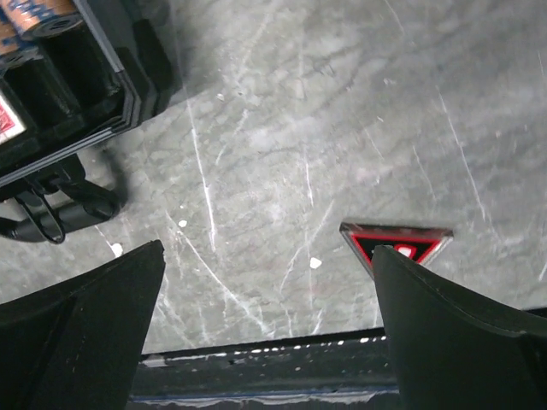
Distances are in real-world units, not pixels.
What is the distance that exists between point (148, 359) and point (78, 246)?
0.15 metres

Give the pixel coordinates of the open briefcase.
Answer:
(117, 85)

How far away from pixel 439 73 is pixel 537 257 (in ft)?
0.44

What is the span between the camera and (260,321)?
327 mm

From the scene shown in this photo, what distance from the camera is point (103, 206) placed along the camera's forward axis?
27.5cm

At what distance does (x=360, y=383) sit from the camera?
1.082 ft

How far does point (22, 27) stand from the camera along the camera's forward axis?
0.619ft

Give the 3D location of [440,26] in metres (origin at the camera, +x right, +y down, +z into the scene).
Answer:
(0.083, -0.088, 0.180)

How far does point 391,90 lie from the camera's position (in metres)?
0.20

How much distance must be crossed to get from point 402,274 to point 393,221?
137mm

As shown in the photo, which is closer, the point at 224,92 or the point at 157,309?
the point at 224,92

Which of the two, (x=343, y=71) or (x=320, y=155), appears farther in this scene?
(x=320, y=155)

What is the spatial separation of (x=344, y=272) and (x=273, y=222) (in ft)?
0.21

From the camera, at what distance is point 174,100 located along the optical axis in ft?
0.79

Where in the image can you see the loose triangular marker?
(397, 242)

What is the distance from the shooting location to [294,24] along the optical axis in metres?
0.20

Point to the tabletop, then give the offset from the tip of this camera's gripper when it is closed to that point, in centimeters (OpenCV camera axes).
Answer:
[442, 102], offset (9.4, -7.3, 4.8)

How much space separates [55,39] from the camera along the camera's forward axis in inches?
8.63

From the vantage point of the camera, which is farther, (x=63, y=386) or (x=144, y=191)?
(x=144, y=191)

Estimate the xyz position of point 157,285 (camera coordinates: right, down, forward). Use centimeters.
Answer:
(-4.5, 3.2, 14.6)
